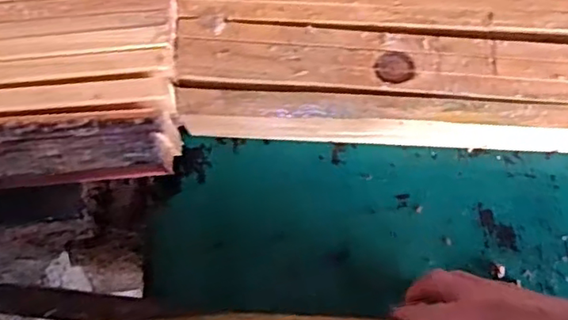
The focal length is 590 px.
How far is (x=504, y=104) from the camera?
1.689 ft

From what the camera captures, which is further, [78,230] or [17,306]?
[78,230]

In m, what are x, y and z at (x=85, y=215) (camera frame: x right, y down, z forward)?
(-0.187, 0.052, 0.593)

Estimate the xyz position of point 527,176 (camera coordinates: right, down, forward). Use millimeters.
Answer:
(243, 17, 561)

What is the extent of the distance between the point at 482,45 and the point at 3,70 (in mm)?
429

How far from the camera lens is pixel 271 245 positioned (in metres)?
0.554

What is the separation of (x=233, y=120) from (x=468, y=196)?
9.48 inches

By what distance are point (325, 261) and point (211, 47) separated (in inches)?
9.02

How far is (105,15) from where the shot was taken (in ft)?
1.834

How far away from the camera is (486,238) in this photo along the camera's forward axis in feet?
1.797

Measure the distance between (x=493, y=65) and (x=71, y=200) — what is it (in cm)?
41.6

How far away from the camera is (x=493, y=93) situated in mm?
517

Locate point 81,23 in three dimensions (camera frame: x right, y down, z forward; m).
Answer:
(-0.182, -0.125, 0.556)

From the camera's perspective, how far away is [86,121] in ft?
1.718

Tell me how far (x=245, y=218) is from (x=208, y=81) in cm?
13.4

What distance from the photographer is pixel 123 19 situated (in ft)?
1.823

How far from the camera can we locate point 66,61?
1.772ft

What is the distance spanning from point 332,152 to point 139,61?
202 millimetres

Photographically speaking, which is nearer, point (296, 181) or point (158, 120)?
point (158, 120)

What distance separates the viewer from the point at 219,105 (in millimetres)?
558

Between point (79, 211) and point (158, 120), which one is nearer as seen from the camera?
point (158, 120)
